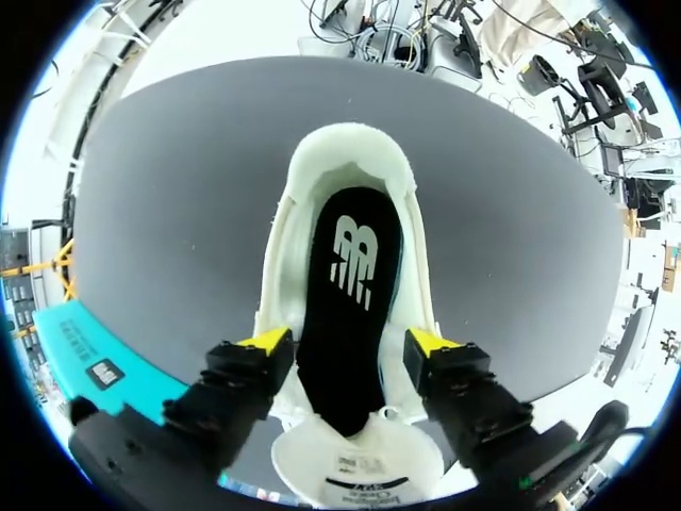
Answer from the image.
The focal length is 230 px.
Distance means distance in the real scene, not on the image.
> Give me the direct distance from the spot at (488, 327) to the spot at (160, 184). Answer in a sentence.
The distance is about 398 mm.
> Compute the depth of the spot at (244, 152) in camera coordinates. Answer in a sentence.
The camera is 181 mm from the spot at (244, 152).
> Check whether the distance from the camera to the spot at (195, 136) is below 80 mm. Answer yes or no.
No.
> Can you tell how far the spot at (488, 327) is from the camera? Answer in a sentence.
I'd say 196 mm.
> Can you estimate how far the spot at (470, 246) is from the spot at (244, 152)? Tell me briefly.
Just about 231 mm.
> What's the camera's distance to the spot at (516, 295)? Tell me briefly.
Around 195 mm.
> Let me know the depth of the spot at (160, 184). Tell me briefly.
Estimated at 181 mm.
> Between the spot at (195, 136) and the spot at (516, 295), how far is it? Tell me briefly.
Approximately 394 mm.
